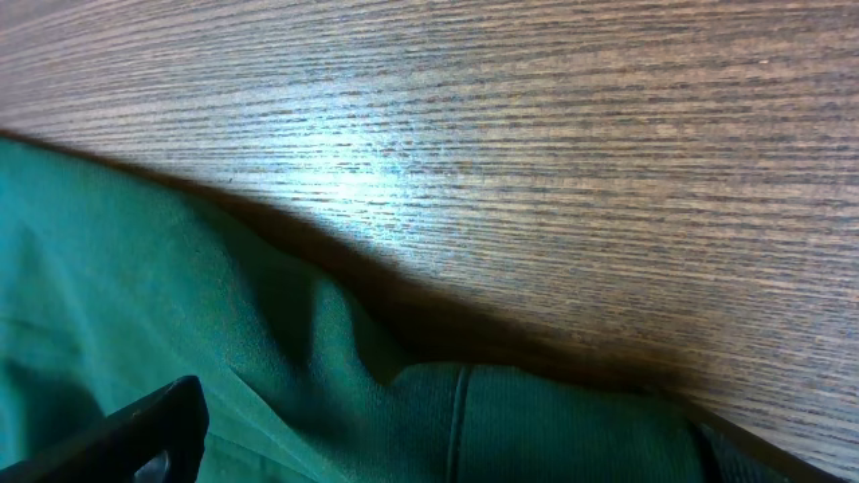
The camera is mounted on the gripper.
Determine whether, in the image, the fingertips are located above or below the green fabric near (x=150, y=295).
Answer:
below
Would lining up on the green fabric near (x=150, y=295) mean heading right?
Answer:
no
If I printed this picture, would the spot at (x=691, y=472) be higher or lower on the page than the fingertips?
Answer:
lower
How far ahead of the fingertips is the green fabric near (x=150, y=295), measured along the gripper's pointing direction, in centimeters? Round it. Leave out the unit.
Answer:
6
